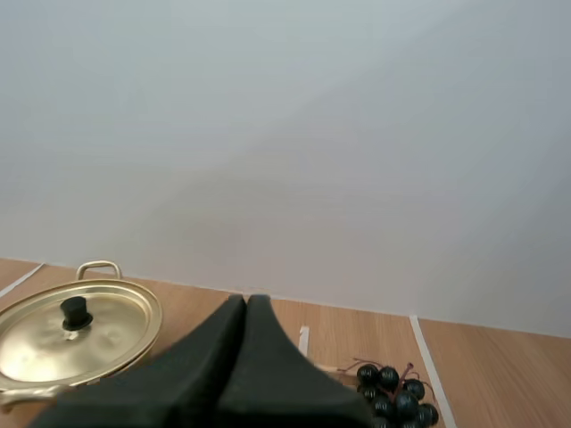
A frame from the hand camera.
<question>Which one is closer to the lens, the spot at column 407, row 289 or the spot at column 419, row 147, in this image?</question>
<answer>spot at column 419, row 147</answer>
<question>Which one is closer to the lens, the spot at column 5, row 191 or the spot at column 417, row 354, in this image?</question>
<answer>spot at column 417, row 354</answer>
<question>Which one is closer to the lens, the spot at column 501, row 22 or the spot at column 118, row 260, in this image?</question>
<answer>spot at column 501, row 22</answer>
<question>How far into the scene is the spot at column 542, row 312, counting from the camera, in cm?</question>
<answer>50.7</answer>
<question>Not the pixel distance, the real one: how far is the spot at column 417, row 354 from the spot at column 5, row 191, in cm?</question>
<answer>66.1</answer>
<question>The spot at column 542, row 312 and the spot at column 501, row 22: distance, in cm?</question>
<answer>40.5</answer>
